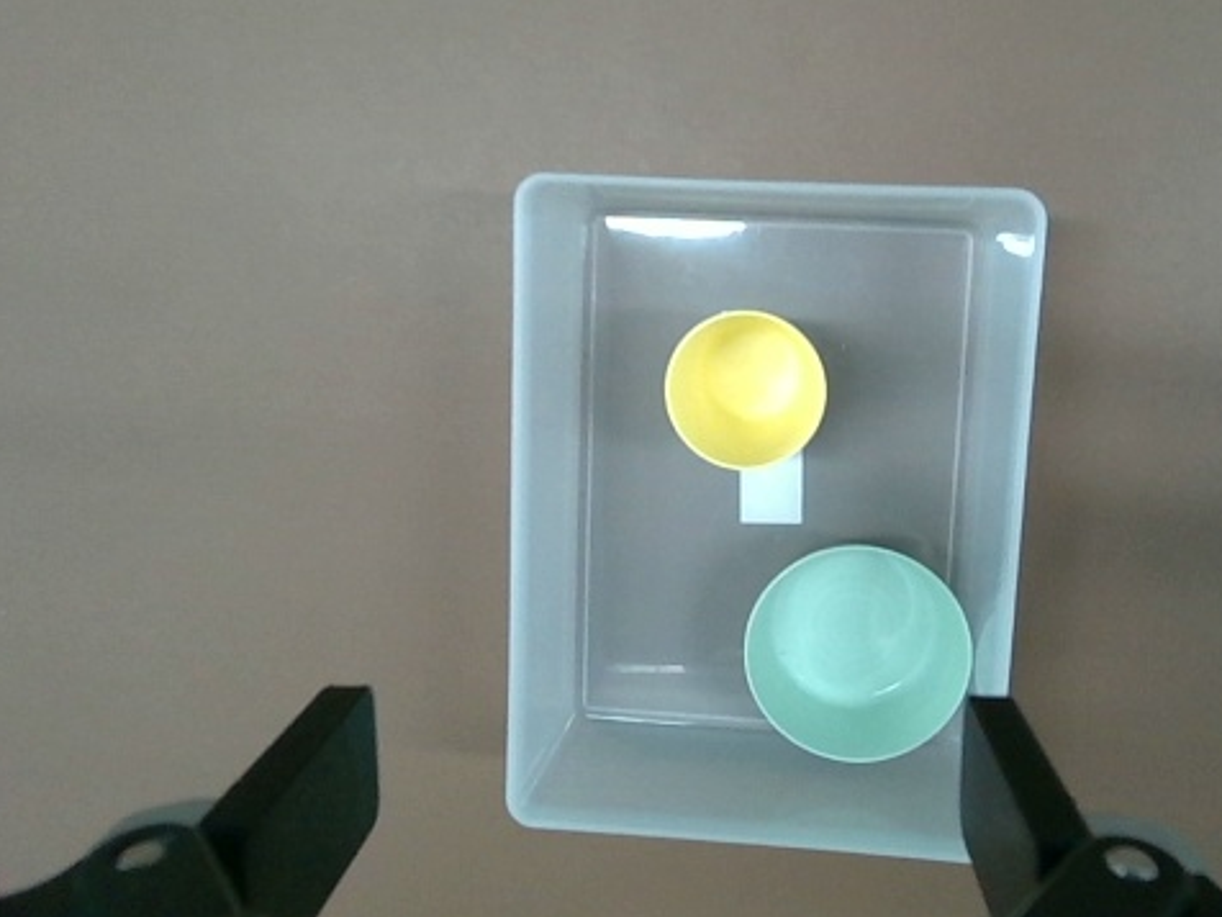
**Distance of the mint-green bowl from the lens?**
57.2cm

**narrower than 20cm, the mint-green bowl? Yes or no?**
yes

